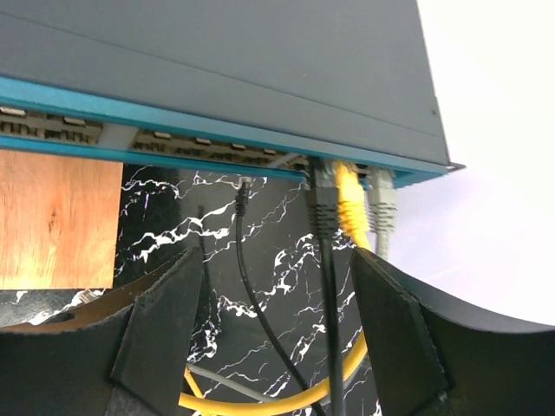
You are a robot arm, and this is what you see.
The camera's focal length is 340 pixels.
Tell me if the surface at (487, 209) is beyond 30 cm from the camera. Yes.
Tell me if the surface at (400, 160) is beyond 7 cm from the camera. Yes.
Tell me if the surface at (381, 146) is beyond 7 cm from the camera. Yes.
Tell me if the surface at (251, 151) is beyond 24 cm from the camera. No.
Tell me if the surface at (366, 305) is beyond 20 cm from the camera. No.
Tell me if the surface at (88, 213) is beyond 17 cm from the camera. Yes.
